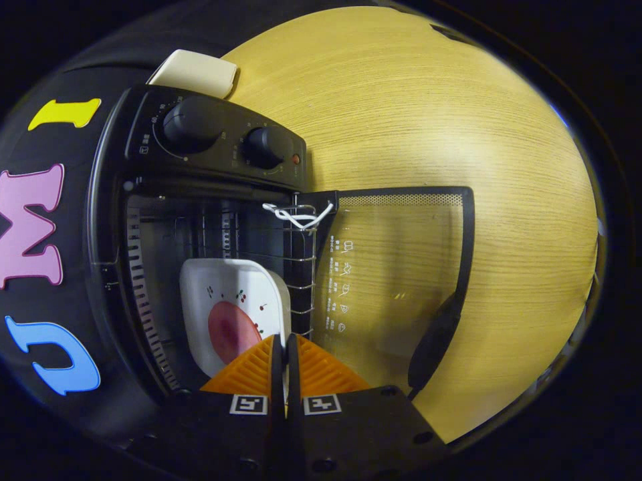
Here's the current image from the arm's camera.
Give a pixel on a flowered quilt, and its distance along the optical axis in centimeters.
I can't answer that: there isn't a flowered quilt in the photo.
